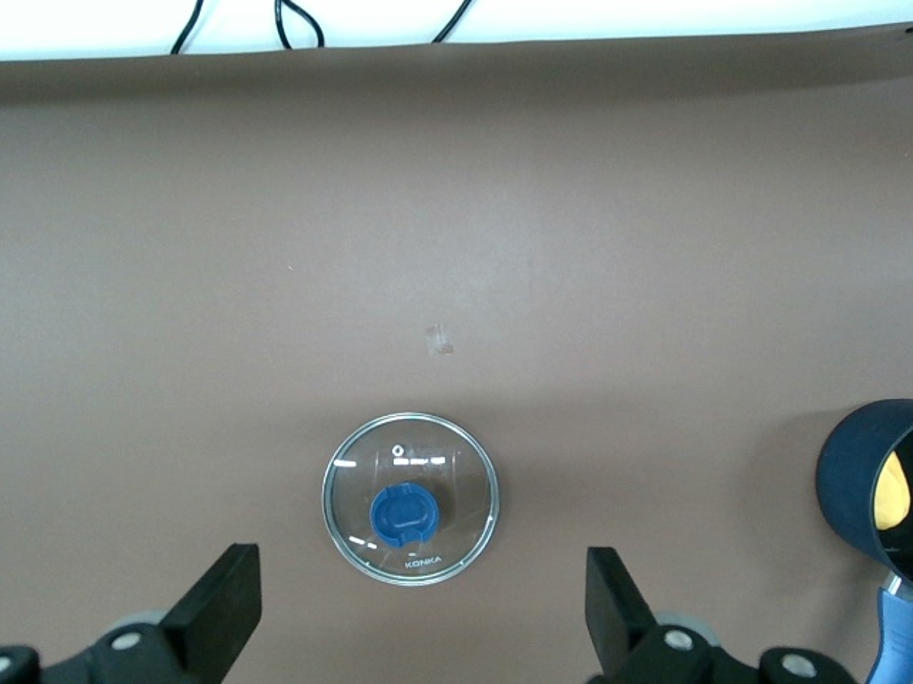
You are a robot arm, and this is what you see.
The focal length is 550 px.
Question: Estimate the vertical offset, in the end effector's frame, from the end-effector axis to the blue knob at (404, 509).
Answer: down 11.0 cm

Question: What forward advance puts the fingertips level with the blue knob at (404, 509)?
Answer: approx. 32.1 cm

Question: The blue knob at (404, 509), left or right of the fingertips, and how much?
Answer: left 4.1 cm

